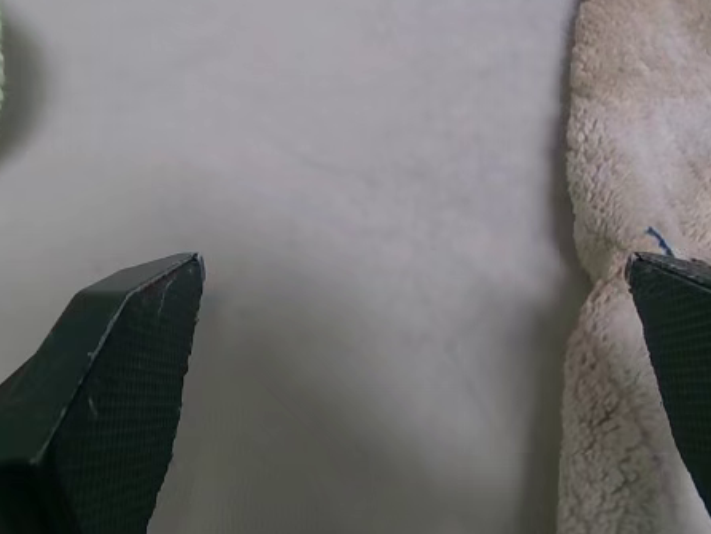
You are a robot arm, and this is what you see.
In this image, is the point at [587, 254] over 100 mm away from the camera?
Yes
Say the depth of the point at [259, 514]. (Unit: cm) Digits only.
10.5
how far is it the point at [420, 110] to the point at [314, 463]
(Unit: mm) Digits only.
97
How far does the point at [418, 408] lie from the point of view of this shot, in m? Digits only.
0.121
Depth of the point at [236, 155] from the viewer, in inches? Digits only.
6.0
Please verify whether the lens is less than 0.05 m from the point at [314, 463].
No
